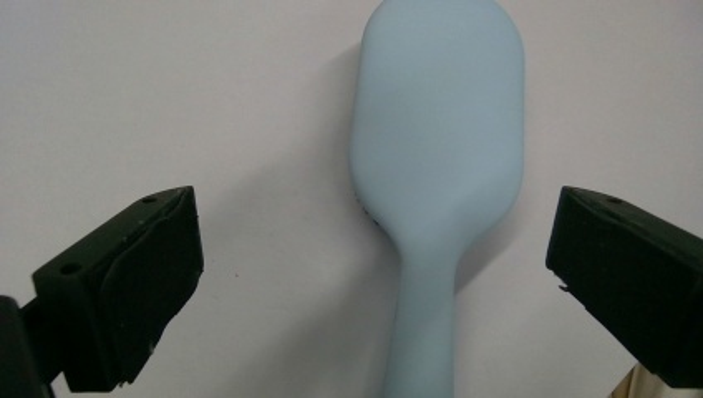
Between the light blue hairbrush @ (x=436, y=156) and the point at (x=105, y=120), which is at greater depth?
the point at (x=105, y=120)
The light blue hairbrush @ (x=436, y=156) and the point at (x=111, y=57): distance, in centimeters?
18.0 centimetres
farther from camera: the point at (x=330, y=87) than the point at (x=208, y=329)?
yes
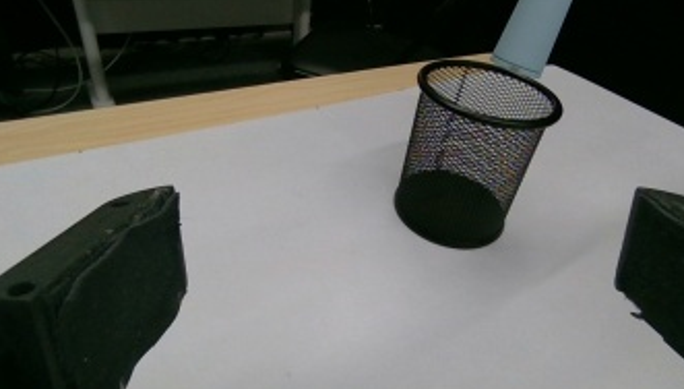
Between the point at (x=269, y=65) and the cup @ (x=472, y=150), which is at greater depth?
the point at (x=269, y=65)
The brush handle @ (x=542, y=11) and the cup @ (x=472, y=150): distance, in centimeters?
8.1 centimetres
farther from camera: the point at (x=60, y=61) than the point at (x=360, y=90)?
yes
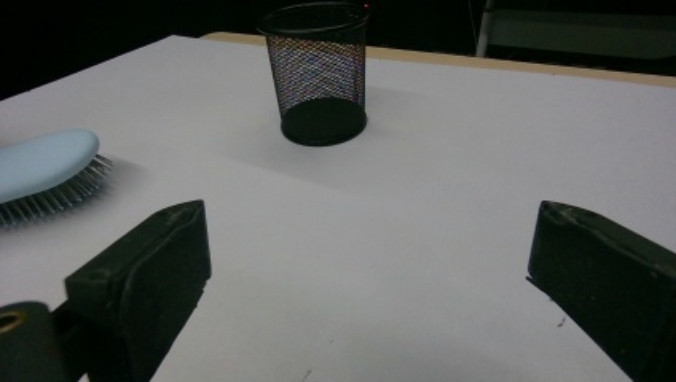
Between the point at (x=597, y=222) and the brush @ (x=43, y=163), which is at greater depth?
the brush @ (x=43, y=163)
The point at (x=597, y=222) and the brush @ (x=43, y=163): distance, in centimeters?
32.2 centimetres
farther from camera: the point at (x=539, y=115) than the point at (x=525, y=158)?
yes
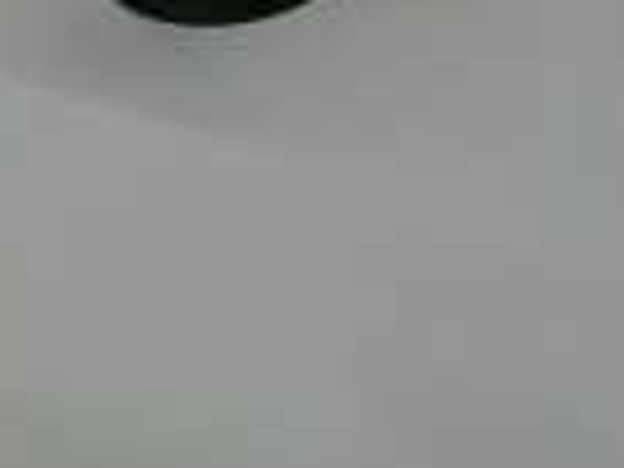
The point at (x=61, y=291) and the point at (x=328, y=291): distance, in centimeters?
6.2 centimetres
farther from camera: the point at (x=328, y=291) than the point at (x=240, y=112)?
no
